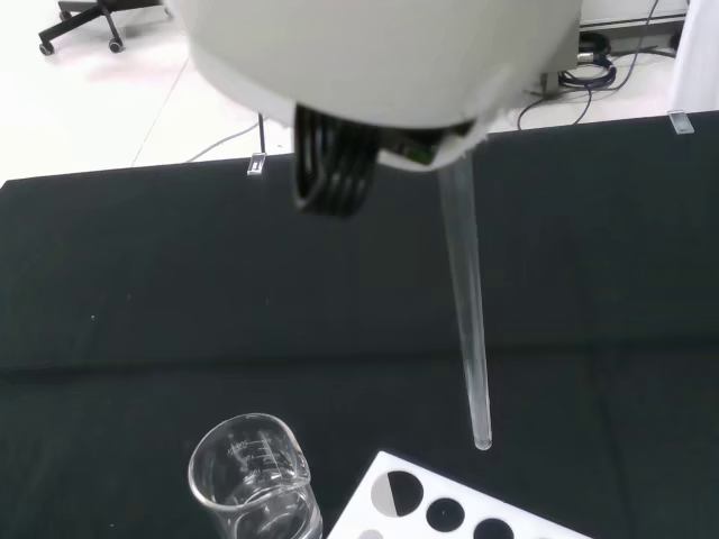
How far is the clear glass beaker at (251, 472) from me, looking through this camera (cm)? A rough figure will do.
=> 48 cm
